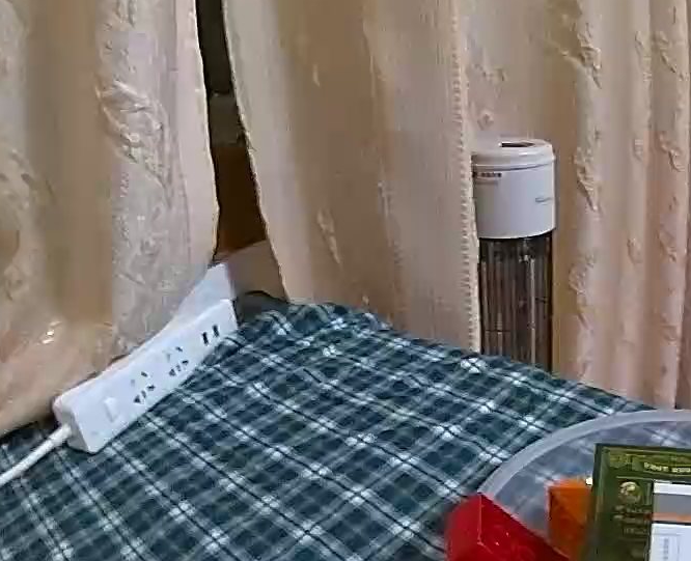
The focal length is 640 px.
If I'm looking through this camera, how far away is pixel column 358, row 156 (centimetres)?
That's 63.5 centimeters.
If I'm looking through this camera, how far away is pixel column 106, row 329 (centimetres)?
That's 44.5 centimeters.
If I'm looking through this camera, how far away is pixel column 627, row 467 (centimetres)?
That's 23.7 centimeters.
